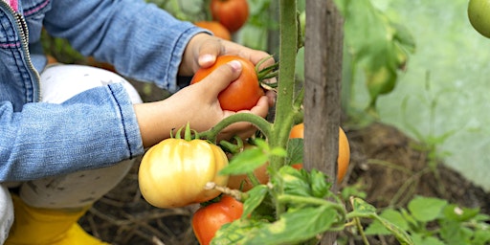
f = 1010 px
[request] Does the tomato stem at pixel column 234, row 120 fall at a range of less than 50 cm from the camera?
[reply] No
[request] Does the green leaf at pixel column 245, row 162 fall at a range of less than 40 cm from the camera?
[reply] No
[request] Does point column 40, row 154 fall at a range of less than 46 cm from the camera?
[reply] No
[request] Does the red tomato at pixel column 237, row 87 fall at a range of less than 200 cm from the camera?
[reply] Yes
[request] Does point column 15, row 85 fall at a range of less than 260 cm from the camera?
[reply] Yes
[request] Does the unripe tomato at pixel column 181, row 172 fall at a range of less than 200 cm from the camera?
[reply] Yes
